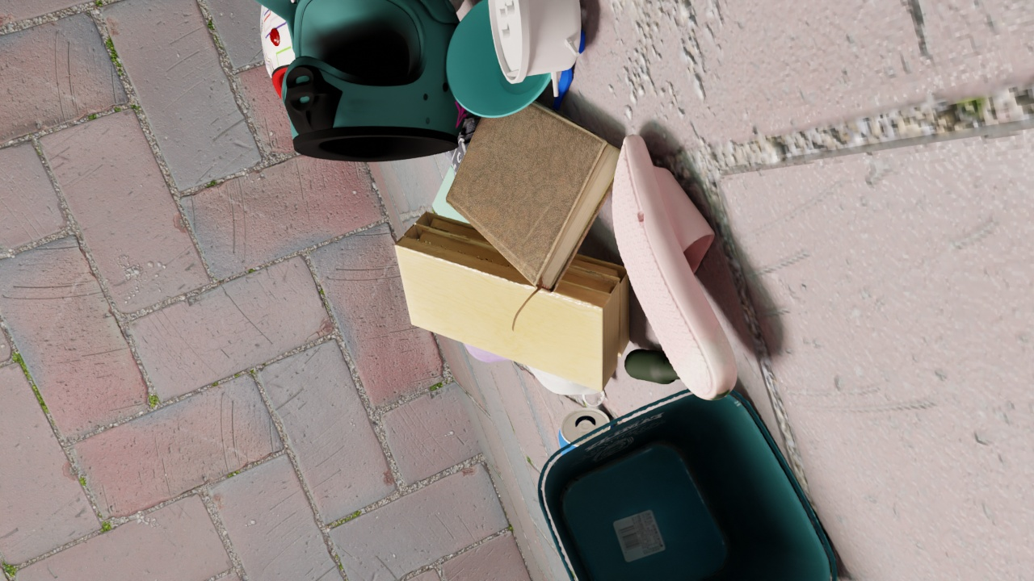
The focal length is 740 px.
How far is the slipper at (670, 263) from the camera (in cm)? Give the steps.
Edge pixels: (628, 135), (723, 395)
True size across the view ≈ 21.9 cm
Size in pixels = √((723 - 628)² + (395 - 135)²) = 277 px
Distance from the camera = focal length · true size / size in pixels = 740 · 21.9 / 277 = 58.5 cm
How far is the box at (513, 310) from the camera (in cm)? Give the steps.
Edge pixels: (395, 252), (628, 336)
True size across the view ≈ 27.2 cm
Size in pixels = √((628 - 395)² + (336 - 252)²) = 248 px
Distance from the camera = focal length · true size / size in pixels = 740 · 27.2 / 248 = 81.2 cm
